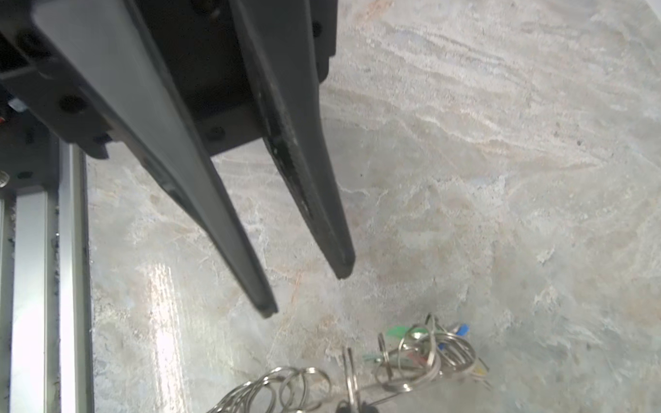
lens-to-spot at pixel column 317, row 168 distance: 0.085 m
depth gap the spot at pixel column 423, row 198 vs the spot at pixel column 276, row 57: 0.218 m
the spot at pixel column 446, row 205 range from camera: 0.305 m
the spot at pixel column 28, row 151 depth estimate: 0.297 m
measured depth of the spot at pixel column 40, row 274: 0.265 m
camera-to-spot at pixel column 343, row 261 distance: 0.089 m
